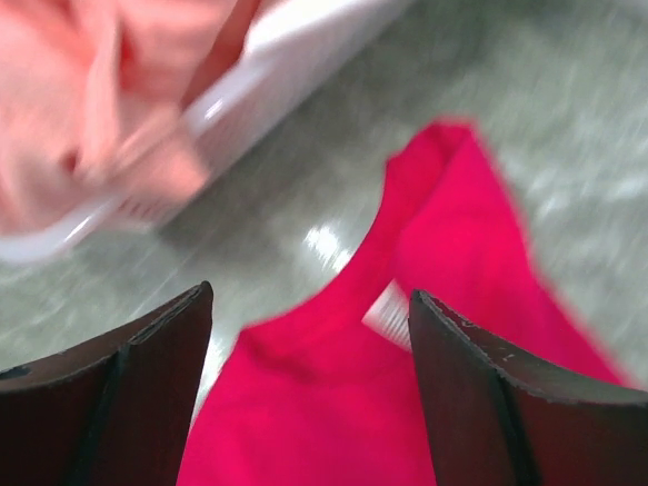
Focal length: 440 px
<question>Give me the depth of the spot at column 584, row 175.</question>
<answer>257 mm</answer>
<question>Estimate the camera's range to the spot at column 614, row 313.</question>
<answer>239 mm</answer>
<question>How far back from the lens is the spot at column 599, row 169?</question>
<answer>257 mm</answer>
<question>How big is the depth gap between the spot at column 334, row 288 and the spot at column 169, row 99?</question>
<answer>85 mm</answer>
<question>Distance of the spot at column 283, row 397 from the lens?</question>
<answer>255 mm</answer>
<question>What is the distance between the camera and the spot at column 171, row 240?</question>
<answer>290 mm</answer>
